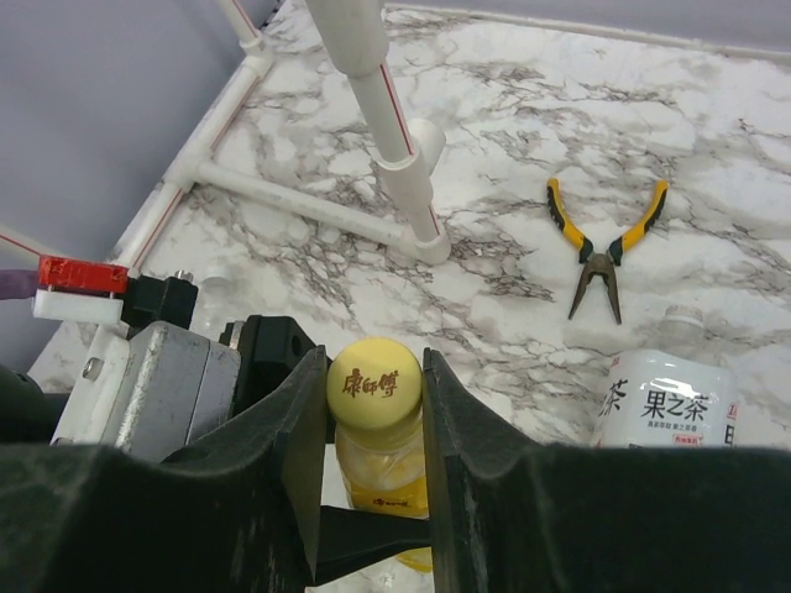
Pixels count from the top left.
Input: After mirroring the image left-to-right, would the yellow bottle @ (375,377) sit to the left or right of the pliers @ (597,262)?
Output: right
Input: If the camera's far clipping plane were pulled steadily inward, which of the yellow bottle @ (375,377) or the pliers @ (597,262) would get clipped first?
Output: the pliers
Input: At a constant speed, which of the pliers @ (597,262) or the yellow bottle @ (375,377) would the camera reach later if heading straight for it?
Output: the pliers
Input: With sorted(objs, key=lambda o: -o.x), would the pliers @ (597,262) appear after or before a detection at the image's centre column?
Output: before
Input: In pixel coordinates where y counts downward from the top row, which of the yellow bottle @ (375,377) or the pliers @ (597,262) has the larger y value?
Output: the yellow bottle
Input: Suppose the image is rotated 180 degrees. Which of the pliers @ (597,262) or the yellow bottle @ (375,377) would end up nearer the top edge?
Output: the yellow bottle
